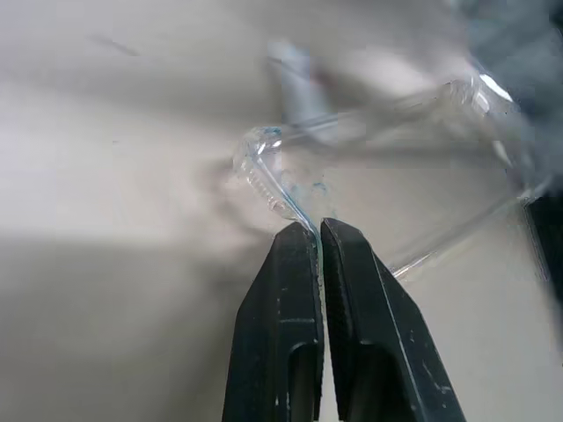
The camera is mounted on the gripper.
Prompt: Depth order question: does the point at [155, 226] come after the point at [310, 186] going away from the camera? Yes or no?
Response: No

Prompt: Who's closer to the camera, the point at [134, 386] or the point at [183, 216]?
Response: Closer: the point at [134, 386]

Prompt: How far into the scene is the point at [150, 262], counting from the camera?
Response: It's 4 inches away.

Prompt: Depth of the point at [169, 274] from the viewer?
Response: I'd estimate 4 inches.

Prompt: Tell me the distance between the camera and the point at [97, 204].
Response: Maybe 4 inches.

